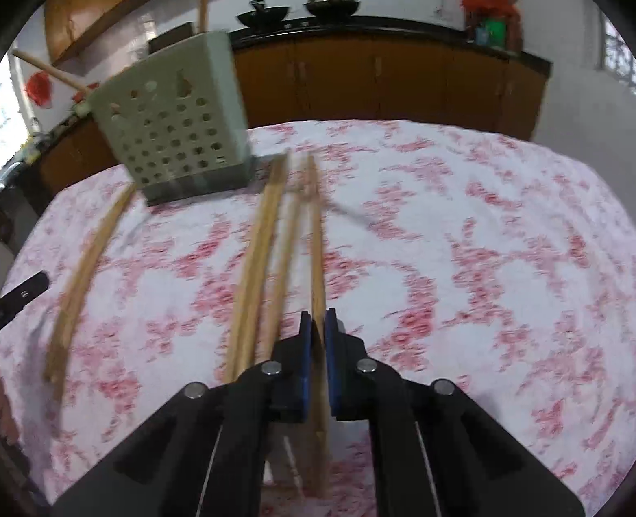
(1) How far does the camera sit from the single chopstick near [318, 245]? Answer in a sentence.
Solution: The single chopstick near [318, 245] appears at a camera distance of 163mm.
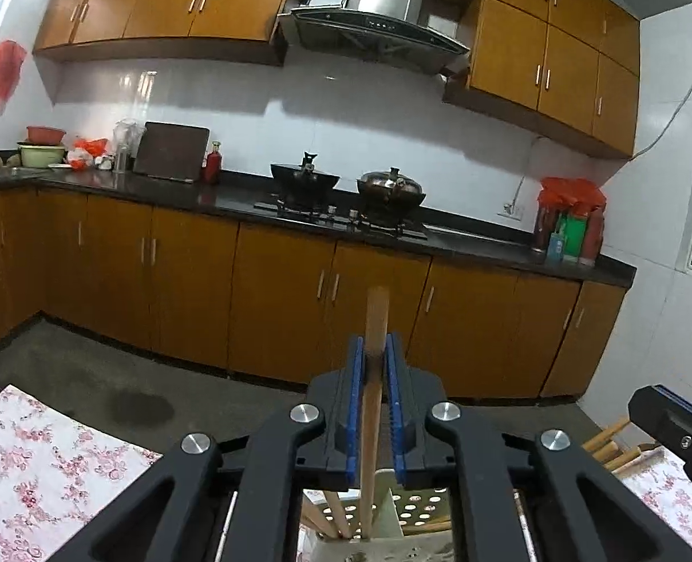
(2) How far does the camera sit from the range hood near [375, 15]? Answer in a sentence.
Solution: The range hood near [375, 15] appears at a camera distance of 1126mm.
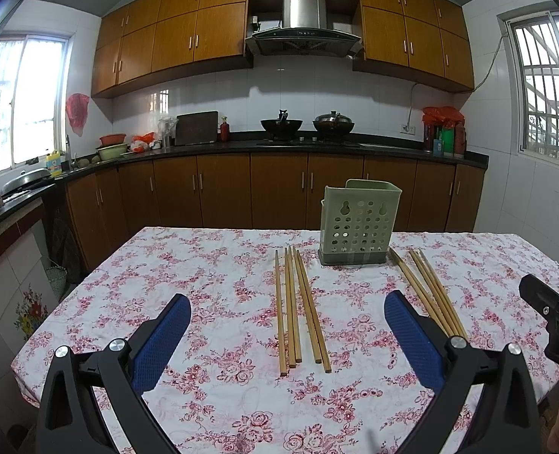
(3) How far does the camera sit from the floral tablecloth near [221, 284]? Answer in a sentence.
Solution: The floral tablecloth near [221, 284] appears at a camera distance of 350mm.
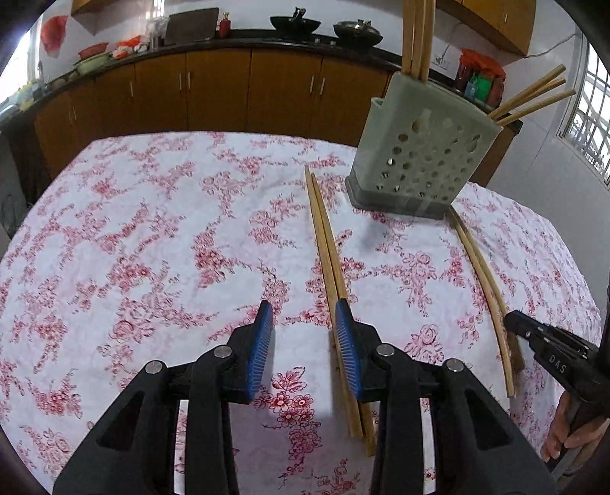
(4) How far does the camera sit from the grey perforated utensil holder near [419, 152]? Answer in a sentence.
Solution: The grey perforated utensil holder near [419, 152] appears at a camera distance of 184mm.
